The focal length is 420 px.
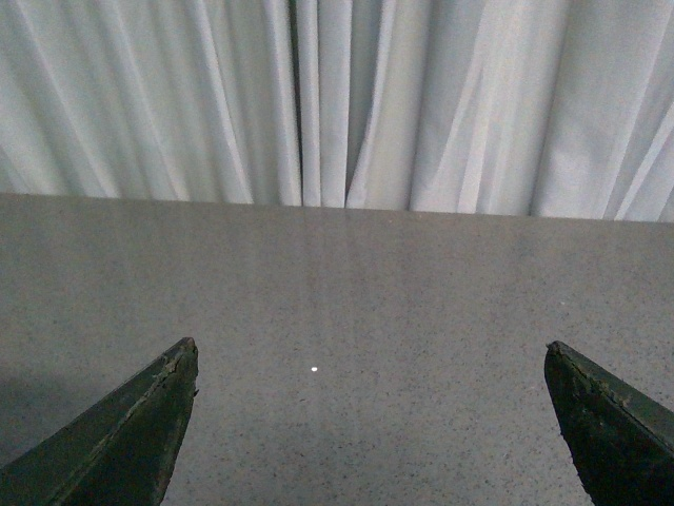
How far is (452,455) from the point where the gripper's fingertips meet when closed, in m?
0.28

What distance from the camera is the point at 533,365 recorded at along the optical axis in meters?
0.41

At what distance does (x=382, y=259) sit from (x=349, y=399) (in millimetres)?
240

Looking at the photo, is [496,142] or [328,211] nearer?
[496,142]

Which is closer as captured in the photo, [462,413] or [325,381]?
[462,413]

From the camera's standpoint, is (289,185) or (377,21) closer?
(377,21)

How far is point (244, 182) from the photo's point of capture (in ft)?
2.40

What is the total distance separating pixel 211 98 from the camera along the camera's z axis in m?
0.65

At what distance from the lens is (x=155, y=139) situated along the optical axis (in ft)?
2.28

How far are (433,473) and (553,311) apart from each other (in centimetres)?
25.3

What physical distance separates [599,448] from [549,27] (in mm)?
596

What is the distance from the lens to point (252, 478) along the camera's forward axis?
0.31 metres

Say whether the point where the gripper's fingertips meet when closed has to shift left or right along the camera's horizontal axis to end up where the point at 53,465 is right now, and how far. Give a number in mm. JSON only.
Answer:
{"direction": "left", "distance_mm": 49}

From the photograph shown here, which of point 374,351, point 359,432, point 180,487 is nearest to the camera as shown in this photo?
point 180,487

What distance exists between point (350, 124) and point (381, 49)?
0.12m

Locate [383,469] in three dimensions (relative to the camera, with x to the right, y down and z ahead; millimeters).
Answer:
(36, 161, 318)

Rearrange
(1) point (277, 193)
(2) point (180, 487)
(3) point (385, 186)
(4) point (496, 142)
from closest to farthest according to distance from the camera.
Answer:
(2) point (180, 487) → (4) point (496, 142) → (3) point (385, 186) → (1) point (277, 193)

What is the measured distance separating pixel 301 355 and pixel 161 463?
1.132 feet

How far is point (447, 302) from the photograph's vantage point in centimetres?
49.1

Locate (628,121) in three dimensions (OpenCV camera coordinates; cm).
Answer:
(37.0, -17.3, 52.8)

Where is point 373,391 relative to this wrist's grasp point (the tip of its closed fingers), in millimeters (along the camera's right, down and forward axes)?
(25, 100, 283)

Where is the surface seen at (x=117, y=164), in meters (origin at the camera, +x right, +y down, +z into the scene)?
(-0.404, -0.171, 0.767)

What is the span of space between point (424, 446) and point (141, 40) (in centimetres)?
66.2

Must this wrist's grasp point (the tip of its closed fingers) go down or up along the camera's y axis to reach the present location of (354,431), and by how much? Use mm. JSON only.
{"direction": "down", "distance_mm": 122}

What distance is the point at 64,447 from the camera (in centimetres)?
6.4

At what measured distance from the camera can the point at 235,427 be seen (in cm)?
35.3

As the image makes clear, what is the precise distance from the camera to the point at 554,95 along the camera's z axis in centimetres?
56.5
